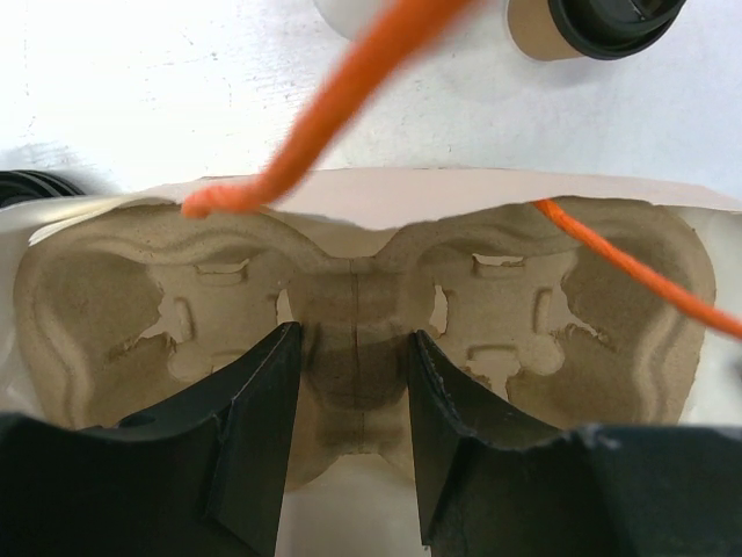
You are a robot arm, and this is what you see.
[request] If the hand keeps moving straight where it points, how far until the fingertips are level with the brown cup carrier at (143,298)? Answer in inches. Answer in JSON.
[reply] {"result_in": 0.7}
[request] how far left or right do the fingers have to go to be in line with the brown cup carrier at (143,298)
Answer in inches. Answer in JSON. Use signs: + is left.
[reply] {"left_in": 3.0}
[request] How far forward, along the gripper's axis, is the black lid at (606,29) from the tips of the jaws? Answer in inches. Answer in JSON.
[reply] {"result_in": 7.8}
